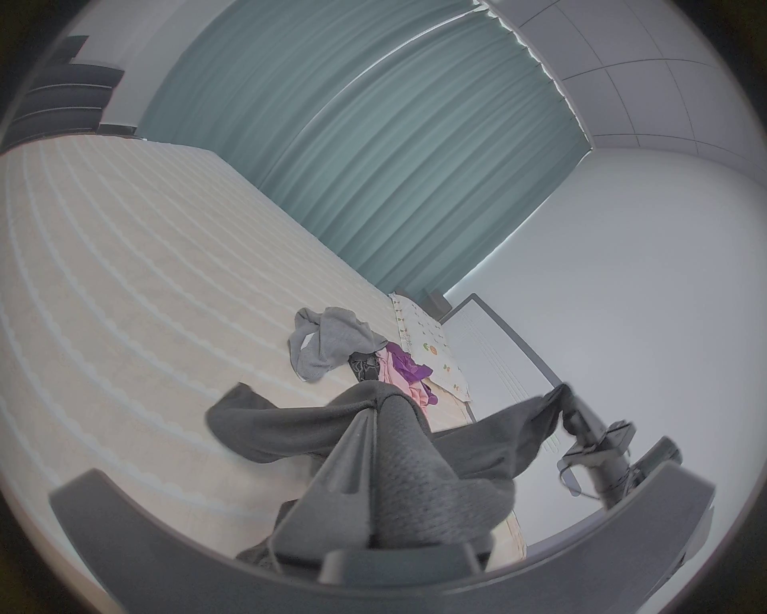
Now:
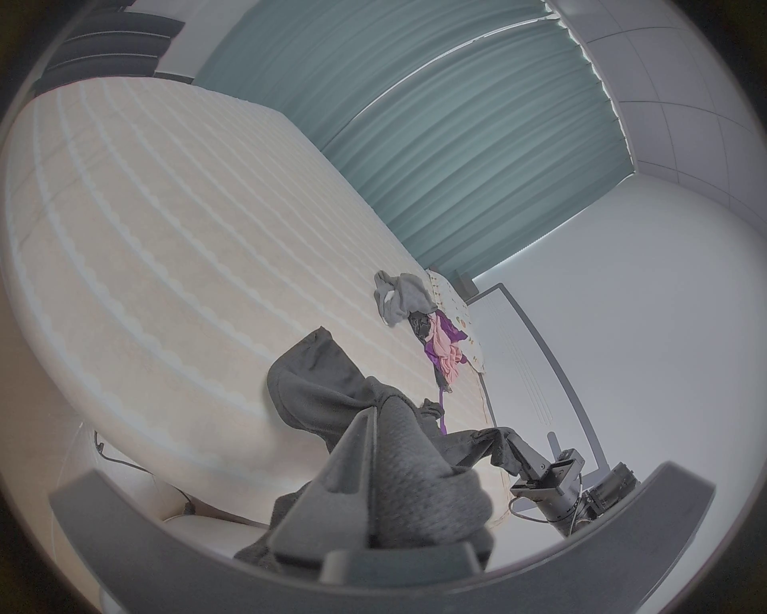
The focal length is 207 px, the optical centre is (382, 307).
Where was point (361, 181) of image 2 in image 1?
[304, 211]
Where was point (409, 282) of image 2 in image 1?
[333, 318]
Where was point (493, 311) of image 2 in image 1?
[471, 326]
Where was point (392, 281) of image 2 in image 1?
[316, 319]
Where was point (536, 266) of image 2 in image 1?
[508, 267]
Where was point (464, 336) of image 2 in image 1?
[427, 371]
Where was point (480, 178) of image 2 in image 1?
[430, 186]
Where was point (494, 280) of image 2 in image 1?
[466, 292]
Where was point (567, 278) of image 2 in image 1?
[545, 273]
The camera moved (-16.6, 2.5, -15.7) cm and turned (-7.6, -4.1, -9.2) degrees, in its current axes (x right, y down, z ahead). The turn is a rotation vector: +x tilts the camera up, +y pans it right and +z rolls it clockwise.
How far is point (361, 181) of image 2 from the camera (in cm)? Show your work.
Match in image 1: (304, 211)
Lens distortion: too large to triangulate
Depth by eye ≈ 147.6 cm
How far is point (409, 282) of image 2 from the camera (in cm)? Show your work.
Match in image 1: (333, 318)
Lens distortion: small
With the camera's turn undone = (333, 318) rotated by (7.6, 4.1, 9.2) degrees = (349, 284)
Shift in x = 349 - 409 = -60 px
Pixels from centre = 349 - 382 = -33 px
Depth = (focal length × move right - pixels from centre × move ahead) / shift = (207 × (-16.6) - (-33) × (-15.7)) / (-60) = (-3436.2 - 518.1) / (-60) = -3954.3 / (-60) = 65.9 cm
